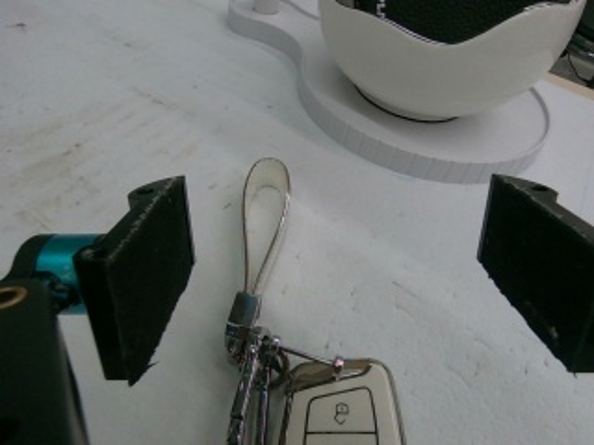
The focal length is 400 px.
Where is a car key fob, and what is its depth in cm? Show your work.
Location: (340, 406)
Edges: (286, 402), (396, 402)
Size in pixels = 396 − 286 = 110 px
Real size ≈ 3.2 cm
Depth = focal length × real size ÷ size in pixels = 400 × 3.2 ÷ 110 = 11.6 cm
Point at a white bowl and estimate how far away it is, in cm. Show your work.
Location: (433, 80)
Edges: (336, 60), (555, 60)
Size in pixels = 555 − 336 = 219 px
Real size ≈ 10.8 cm
Depth = focal length × real size ÷ size in pixels = 400 × 10.8 ÷ 219 = 19.7 cm
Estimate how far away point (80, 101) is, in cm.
22.6
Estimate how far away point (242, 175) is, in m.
0.201
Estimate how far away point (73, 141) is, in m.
0.202
